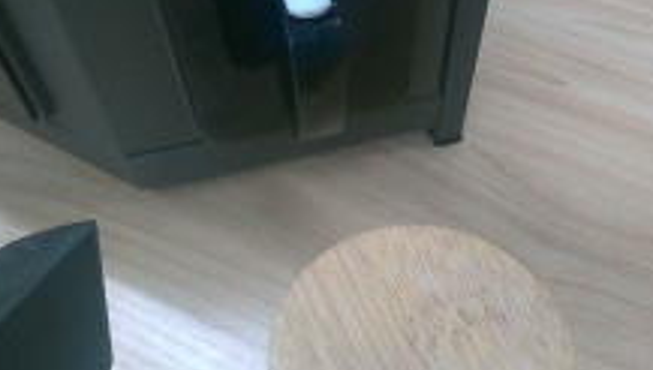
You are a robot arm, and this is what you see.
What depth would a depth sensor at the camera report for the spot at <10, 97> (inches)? about 9.4 inches
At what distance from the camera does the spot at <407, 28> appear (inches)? about 8.1 inches
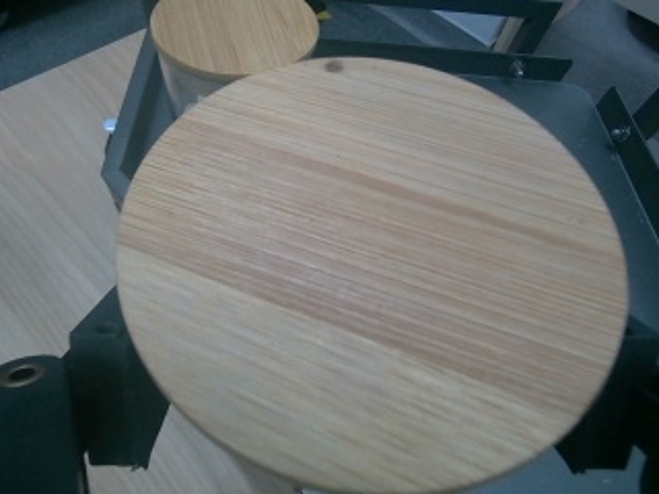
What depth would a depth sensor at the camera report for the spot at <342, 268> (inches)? about 2.7 inches
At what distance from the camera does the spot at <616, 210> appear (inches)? about 10.6 inches
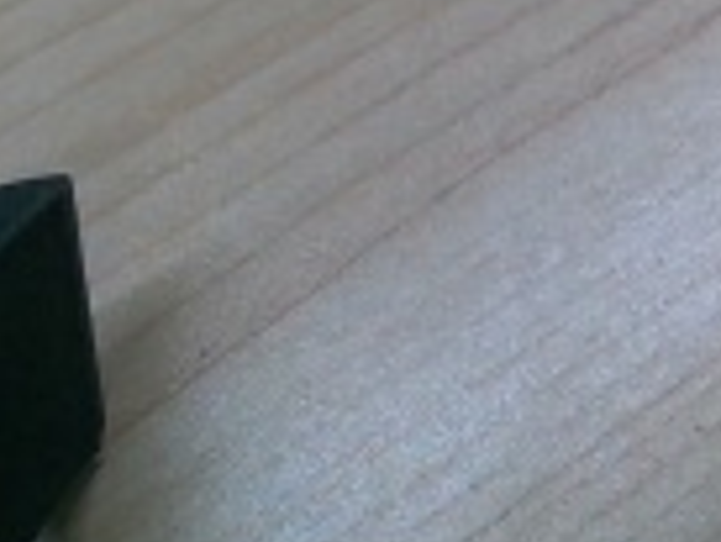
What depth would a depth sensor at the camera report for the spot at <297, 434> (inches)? about 5.4 inches
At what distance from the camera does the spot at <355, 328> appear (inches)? about 5.6 inches
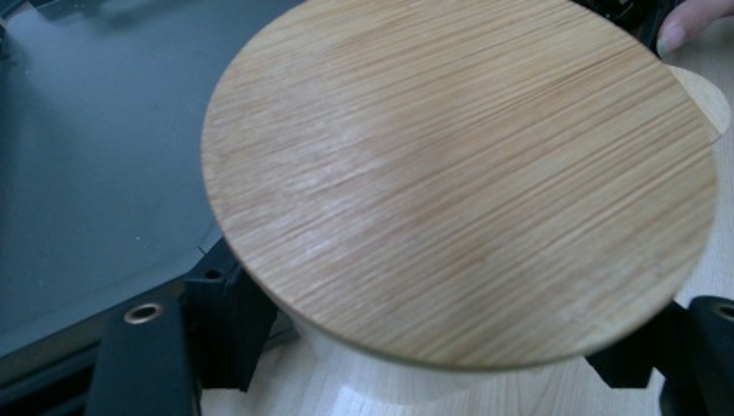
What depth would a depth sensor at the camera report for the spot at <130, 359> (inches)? about 2.4 inches
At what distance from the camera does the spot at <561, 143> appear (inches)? about 2.6 inches
